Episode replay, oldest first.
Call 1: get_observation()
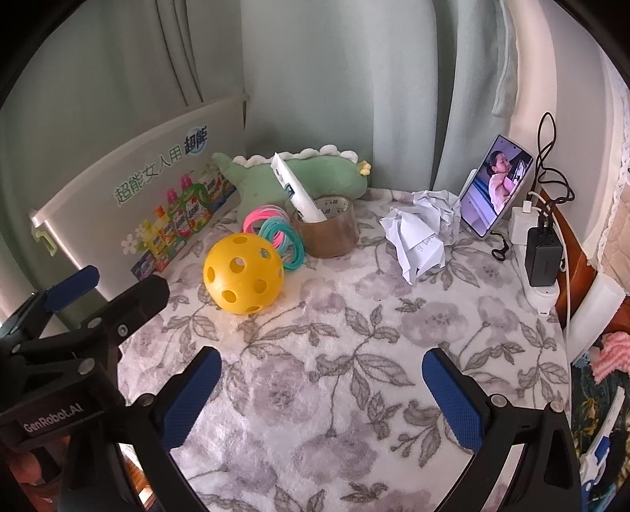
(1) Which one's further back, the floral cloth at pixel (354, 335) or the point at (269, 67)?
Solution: point at (269, 67)
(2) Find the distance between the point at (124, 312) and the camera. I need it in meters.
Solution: 0.081
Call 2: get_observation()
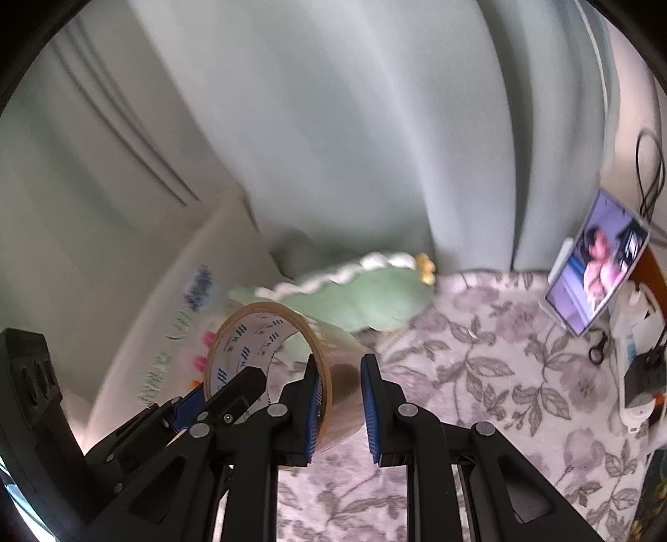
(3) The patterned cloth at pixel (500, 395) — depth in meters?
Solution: 0.202
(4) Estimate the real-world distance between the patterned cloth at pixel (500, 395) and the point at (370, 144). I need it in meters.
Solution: 0.287
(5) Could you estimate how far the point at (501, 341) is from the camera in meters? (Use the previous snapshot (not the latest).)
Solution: 0.205
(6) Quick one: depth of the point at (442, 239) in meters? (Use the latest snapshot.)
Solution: 0.300
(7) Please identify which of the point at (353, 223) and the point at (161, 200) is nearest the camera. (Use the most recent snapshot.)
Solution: point at (353, 223)
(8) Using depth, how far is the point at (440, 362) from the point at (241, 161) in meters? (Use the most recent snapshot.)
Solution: 0.348
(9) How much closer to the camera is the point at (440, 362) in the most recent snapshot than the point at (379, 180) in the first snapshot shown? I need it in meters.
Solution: 0.153
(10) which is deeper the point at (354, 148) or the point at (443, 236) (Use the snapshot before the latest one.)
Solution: point at (354, 148)
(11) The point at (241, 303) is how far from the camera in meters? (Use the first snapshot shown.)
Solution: 0.241
